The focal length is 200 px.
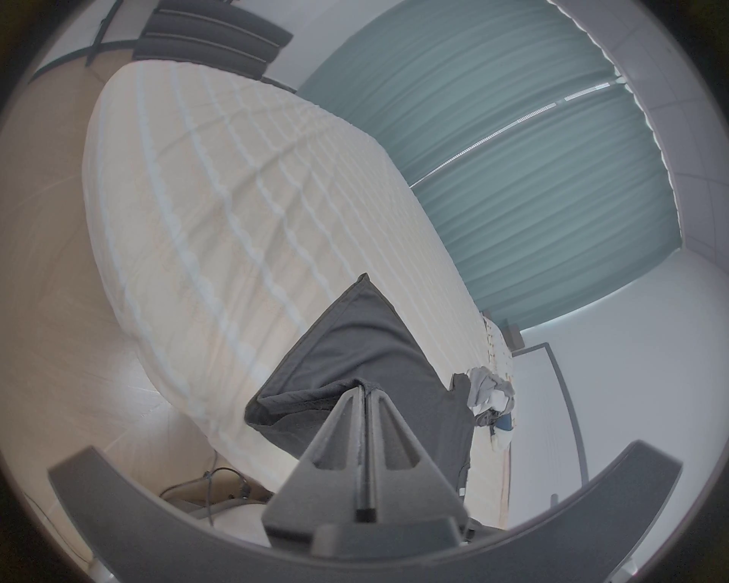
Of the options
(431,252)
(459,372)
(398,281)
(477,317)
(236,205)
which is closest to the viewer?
(236,205)

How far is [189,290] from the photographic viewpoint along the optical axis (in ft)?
0.51

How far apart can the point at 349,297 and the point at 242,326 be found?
0.17 m

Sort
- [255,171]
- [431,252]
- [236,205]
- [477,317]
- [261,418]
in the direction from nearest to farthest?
[261,418] < [236,205] < [255,171] < [431,252] < [477,317]

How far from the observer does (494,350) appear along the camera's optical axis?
1192 millimetres

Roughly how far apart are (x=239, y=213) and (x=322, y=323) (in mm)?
186

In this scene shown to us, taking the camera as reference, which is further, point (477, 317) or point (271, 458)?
point (477, 317)

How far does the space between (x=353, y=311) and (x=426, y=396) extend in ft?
0.84

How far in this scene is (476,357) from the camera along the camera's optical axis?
87.4 cm

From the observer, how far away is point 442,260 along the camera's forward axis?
1077 mm

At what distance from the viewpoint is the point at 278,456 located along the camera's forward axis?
160 millimetres

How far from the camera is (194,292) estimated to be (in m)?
0.16

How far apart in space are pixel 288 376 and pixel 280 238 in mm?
187

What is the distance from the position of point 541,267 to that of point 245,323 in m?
2.10

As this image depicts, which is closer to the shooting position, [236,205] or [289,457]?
[289,457]

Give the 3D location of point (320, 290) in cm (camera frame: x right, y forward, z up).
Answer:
(-6.3, 28.9, 0.1)

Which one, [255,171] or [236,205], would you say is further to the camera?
[255,171]

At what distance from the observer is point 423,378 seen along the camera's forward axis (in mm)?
401

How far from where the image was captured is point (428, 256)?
0.84m

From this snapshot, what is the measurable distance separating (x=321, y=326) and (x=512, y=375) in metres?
1.67

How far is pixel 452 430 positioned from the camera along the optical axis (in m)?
0.41

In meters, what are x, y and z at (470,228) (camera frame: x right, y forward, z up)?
(0.876, 1.453, 0.520)

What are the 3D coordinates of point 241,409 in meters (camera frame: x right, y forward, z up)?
(-0.116, 0.153, -0.112)
